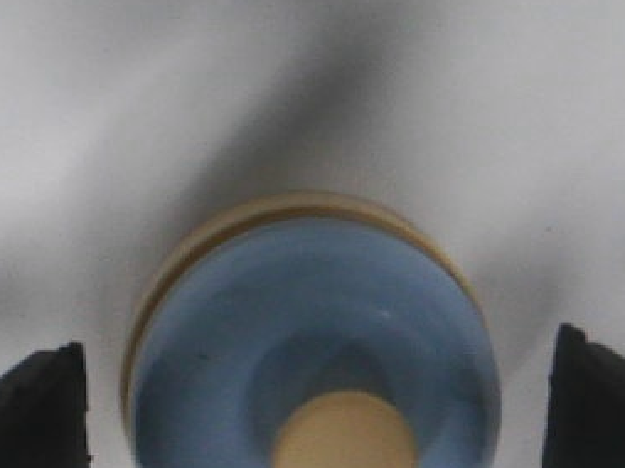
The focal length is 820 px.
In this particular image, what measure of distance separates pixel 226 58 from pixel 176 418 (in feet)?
0.202

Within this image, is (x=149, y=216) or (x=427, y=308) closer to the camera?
(x=427, y=308)

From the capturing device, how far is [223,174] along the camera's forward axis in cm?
14.4

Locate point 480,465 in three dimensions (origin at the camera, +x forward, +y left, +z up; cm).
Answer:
(12.3, -2.5, -3.4)

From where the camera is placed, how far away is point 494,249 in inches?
5.97

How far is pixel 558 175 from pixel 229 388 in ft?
0.247

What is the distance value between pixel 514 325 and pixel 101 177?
0.079 meters

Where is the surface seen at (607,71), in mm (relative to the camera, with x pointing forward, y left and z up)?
(149, -53, 29)

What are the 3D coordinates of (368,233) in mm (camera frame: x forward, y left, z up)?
(124, -8, 0)

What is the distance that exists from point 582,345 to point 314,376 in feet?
0.117

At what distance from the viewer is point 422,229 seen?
15.0 cm

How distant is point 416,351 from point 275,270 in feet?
0.075

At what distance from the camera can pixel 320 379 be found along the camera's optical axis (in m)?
0.111

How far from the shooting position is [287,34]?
0.464 feet

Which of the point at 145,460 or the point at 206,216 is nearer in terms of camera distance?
the point at 145,460

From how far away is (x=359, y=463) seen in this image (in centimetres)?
10.6

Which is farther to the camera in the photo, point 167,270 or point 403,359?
point 167,270

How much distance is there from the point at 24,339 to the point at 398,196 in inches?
2.75

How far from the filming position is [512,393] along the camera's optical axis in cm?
15.7

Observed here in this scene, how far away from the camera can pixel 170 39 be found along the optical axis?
139 millimetres

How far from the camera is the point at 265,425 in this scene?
0.111m
